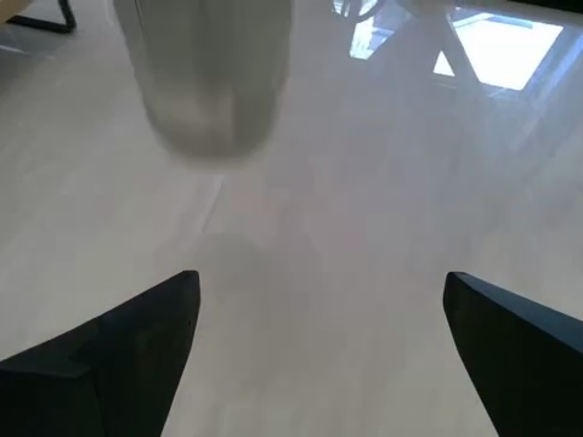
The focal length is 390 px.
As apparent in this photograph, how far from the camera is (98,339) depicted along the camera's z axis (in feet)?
0.23

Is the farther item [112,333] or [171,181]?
[171,181]

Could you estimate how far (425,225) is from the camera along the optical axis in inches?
9.16

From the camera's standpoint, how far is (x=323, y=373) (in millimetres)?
175

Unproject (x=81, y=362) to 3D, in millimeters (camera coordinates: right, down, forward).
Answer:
(-34, 23, 61)

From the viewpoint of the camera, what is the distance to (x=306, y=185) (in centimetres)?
24.1

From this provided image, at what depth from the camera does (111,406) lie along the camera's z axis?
6.7 cm

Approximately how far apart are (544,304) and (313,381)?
0.430 ft

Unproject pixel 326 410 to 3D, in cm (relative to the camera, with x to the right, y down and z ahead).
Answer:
(1.4, 8.1, 16.5)

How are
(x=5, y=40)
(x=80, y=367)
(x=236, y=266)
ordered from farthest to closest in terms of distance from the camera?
(x=5, y=40) → (x=236, y=266) → (x=80, y=367)

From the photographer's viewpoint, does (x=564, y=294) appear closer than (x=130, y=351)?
No

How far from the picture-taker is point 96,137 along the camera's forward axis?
245 mm

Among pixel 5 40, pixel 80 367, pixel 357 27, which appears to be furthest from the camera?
pixel 357 27

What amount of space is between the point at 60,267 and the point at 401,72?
0.29 metres

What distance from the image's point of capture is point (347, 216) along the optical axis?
0.754 feet

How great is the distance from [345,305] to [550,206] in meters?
0.16

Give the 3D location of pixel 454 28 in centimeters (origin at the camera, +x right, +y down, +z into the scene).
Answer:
(15.7, -18.4, 38.7)

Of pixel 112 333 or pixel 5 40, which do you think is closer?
pixel 112 333

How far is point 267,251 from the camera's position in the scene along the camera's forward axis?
209 millimetres

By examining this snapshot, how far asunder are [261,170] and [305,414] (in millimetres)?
140

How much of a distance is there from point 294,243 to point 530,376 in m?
0.15

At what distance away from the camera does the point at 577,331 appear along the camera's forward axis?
70 millimetres

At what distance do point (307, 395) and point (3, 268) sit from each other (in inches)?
6.23
